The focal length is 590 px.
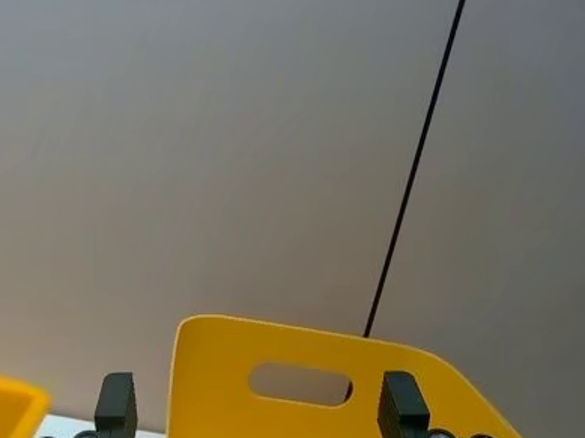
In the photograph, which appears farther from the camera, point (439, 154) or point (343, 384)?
point (343, 384)

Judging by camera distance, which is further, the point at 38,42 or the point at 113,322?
the point at 113,322

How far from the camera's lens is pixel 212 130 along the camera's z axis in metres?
0.410

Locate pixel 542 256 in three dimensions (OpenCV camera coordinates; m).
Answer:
(0.183, 0.029, 0.457)

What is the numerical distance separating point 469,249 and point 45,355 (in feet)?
1.089

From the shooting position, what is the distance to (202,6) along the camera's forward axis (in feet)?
1.284

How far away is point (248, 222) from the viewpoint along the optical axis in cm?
42.8

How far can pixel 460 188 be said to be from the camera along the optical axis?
17.26 inches

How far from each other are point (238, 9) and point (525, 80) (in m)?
0.198

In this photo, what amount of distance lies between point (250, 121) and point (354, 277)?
0.452 ft

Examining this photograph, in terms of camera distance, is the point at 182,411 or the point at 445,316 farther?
the point at 445,316

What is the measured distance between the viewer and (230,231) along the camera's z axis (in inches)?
16.84

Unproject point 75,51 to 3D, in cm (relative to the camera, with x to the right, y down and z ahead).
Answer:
(-14.3, -11.1, 38.8)

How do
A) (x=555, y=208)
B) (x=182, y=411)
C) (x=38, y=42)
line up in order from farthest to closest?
(x=555, y=208), (x=182, y=411), (x=38, y=42)

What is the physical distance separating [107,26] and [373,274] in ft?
0.833

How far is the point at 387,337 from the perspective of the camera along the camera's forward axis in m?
0.461

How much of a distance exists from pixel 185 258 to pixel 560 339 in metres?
0.296

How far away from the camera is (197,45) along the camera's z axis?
0.397 meters

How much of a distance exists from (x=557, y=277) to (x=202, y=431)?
29.0 cm

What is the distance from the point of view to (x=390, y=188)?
1.421 feet

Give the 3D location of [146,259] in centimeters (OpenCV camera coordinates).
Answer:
(-10.7, 3.0, 42.6)

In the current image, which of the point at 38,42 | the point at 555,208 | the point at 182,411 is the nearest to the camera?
the point at 38,42

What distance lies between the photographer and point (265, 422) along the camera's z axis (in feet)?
1.439
